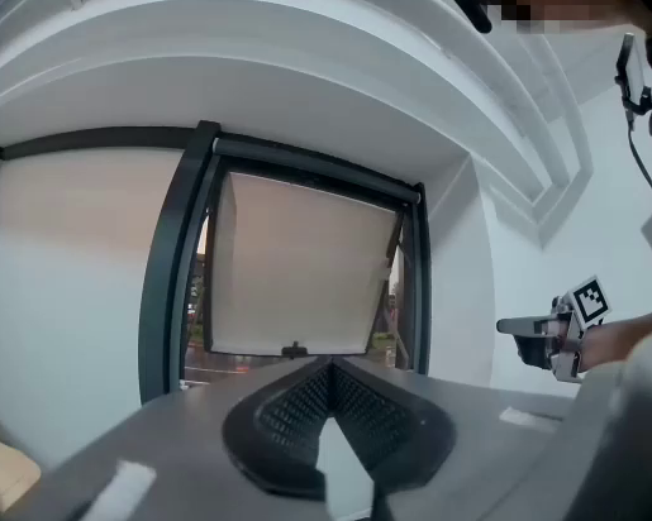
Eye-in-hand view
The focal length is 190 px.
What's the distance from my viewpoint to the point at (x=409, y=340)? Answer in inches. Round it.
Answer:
29 inches
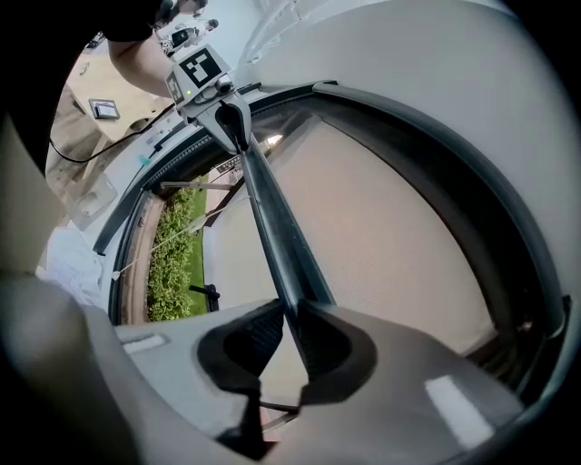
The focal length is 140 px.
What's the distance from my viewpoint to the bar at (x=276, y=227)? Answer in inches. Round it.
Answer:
6 inches
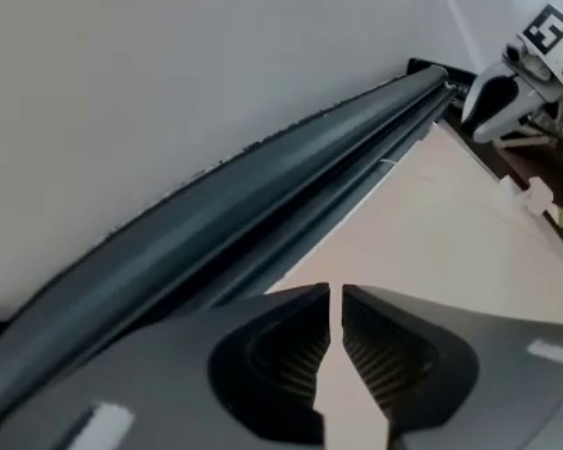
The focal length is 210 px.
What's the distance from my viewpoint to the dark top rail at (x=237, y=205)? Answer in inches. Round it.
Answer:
6 inches
